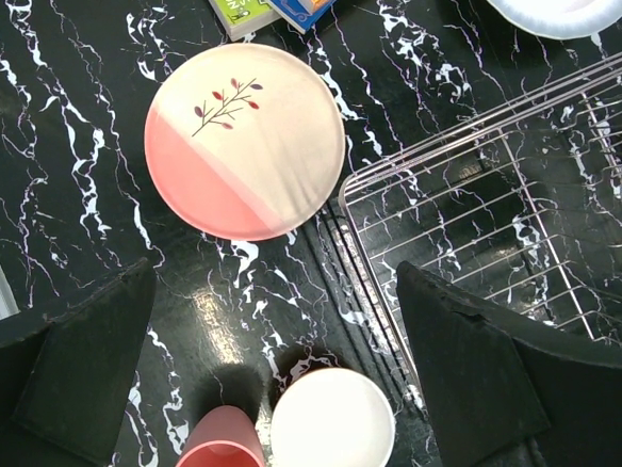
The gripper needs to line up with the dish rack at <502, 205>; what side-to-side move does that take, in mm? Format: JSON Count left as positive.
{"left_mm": -249}
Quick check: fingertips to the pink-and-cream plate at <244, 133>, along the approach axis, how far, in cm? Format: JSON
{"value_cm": 27.0}
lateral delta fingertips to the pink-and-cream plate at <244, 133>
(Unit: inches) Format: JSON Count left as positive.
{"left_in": 1.6}
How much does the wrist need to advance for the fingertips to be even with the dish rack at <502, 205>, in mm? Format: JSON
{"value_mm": 231}
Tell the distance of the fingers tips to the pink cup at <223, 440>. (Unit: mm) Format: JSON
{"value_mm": 244}
